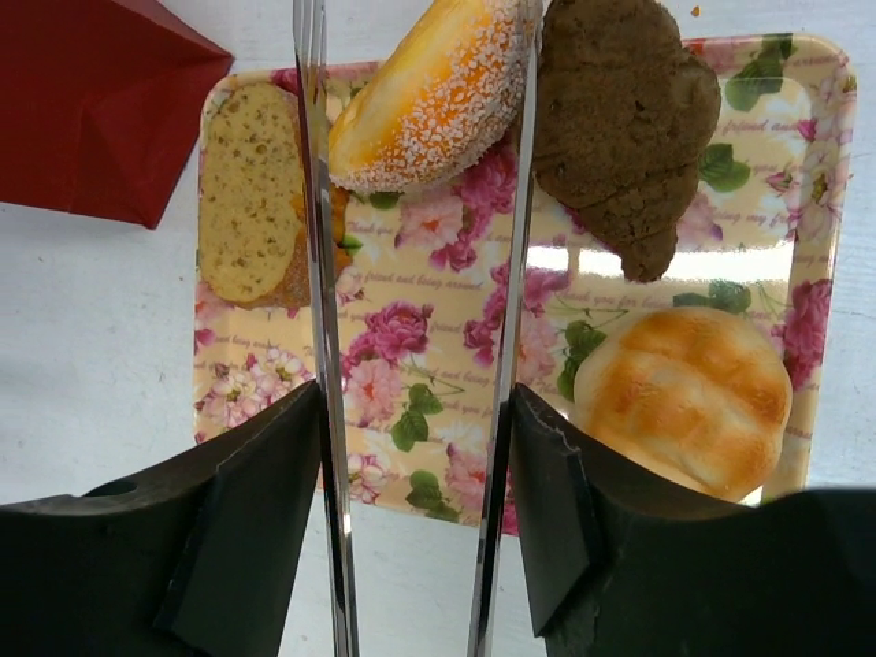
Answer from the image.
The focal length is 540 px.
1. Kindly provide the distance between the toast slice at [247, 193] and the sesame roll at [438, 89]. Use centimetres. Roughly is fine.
13 centimetres
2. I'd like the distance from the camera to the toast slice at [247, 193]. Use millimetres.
269 millimetres
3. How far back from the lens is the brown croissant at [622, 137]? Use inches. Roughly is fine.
7 inches
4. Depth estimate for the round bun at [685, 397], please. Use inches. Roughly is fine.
7 inches
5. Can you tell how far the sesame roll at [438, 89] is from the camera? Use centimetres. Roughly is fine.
19 centimetres
